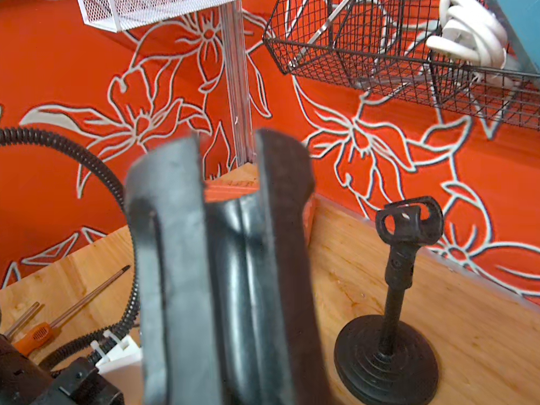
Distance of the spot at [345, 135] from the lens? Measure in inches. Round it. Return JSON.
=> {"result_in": 27}
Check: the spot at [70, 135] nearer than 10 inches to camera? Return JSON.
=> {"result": false}
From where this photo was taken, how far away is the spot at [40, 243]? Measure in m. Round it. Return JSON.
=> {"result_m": 0.65}
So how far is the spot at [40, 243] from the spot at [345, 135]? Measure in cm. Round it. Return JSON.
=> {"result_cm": 61}
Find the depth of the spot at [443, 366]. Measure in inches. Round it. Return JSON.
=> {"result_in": 18}
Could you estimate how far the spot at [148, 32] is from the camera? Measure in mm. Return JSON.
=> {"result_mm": 660}
